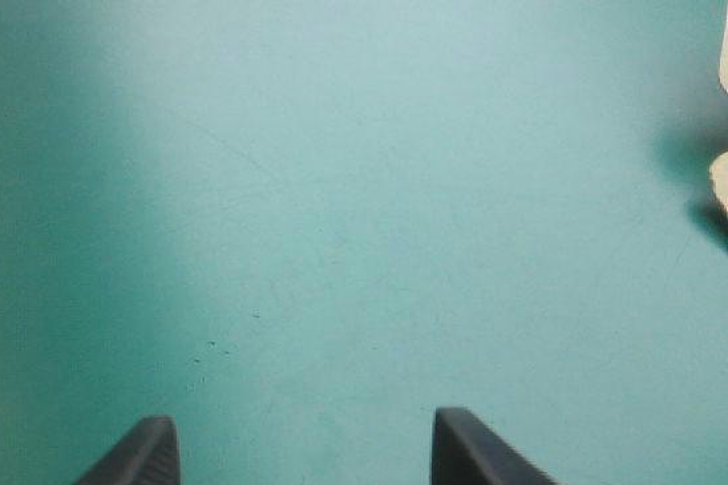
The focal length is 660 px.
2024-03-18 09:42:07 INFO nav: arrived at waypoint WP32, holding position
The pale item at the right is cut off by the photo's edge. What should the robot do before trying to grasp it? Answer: Move the camera to see it fully
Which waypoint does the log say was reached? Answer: WP32
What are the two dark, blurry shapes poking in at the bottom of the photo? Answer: They are most likely the tips of the gripper's fingers.
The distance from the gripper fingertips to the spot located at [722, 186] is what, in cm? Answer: The spot located at [722, 186] sits 34.9 cm from the gripper's fingertips.
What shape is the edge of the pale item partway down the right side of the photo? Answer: Rounded
